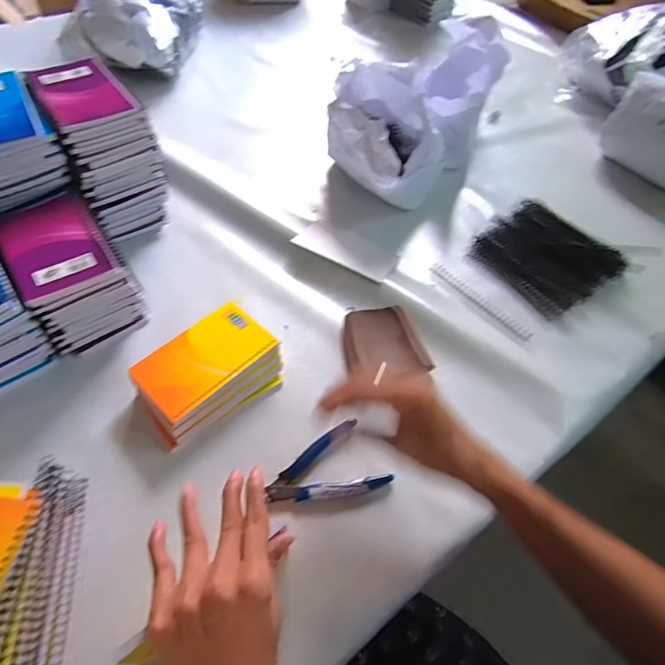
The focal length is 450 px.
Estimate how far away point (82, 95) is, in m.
0.501
